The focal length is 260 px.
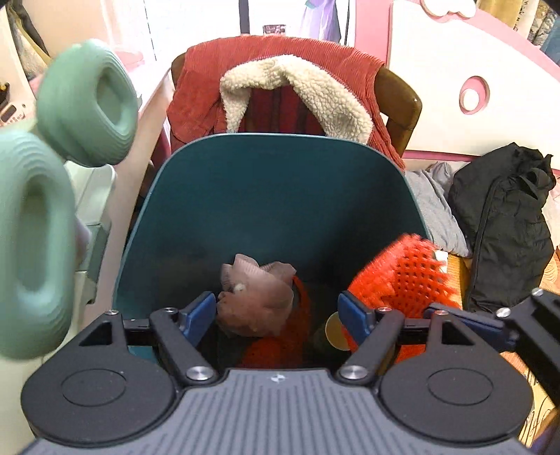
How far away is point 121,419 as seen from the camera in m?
0.038

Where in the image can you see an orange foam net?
[399,280]

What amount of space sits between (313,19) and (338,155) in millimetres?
1136

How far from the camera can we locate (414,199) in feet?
0.640

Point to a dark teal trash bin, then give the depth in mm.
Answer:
(280, 196), 298 mm

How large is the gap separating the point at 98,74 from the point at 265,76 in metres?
0.300

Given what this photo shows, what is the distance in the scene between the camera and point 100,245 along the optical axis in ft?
0.533

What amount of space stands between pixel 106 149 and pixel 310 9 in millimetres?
1276

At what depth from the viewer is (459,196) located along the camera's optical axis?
50.6cm

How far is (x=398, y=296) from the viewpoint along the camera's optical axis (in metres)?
0.127

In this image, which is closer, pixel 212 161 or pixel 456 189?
pixel 212 161

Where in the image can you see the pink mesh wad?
(256, 301)

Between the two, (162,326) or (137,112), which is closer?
(162,326)

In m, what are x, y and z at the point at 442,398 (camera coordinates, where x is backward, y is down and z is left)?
(-0.043, 0.039, -0.039)

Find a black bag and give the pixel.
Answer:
(508,224)

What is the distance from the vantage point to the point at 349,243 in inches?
12.58

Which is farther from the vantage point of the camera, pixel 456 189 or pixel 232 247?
pixel 456 189

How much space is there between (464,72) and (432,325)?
2.042 ft

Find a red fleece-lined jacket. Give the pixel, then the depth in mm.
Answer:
(280,84), 344 mm

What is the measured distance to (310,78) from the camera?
320 mm

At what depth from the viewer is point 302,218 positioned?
0.323 m

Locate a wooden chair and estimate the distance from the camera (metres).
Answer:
(403,105), 0.303 metres

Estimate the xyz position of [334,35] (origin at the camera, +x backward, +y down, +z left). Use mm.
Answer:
(-937, -911, -263)
